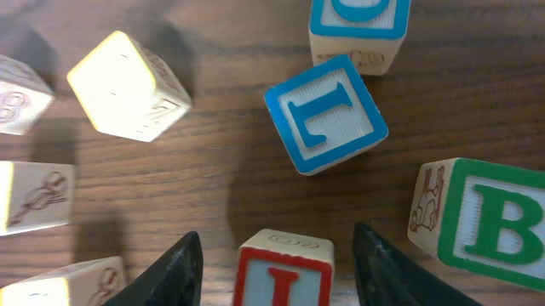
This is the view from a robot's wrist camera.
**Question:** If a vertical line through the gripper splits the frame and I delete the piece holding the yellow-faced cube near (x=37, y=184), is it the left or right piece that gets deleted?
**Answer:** left

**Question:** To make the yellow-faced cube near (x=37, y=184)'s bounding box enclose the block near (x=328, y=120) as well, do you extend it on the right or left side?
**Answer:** right

